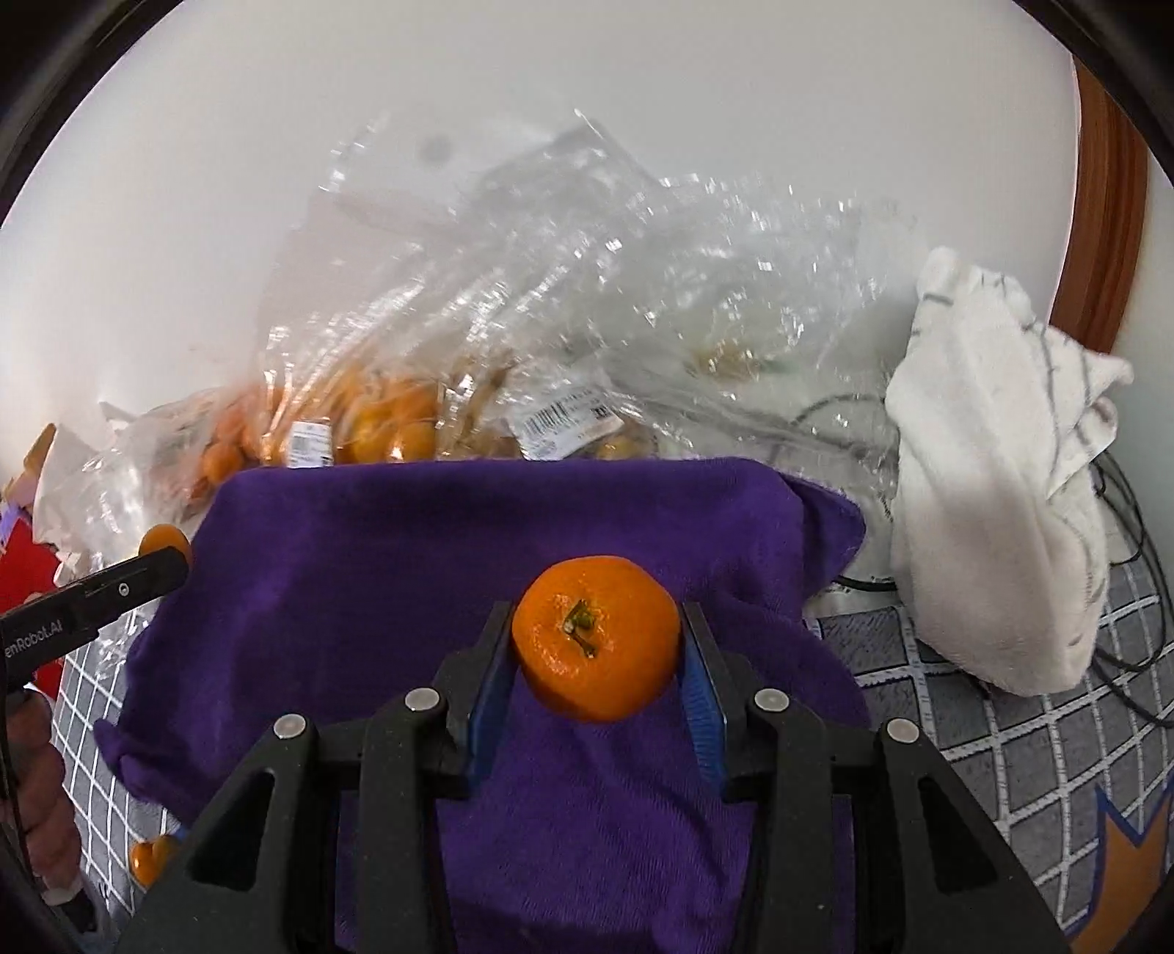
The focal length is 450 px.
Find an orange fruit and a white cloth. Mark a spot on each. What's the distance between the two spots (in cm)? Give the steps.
Orange fruit: pixel (596, 627), depth ≈ 9.7 cm
White cloth: pixel (963, 555), depth ≈ 13.0 cm
Offset in the image plane ≈ 14.2 cm
Depth offset = 13.0 - 9.7 = 3.3 cm
Total distance = sqrt(offset in the image plane^2 + depth offset^2) = sqrt(14.2^2 + 3.3^2) = 14.6 cm
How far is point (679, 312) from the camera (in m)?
0.237
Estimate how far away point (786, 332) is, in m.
0.232
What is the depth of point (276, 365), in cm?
26.7
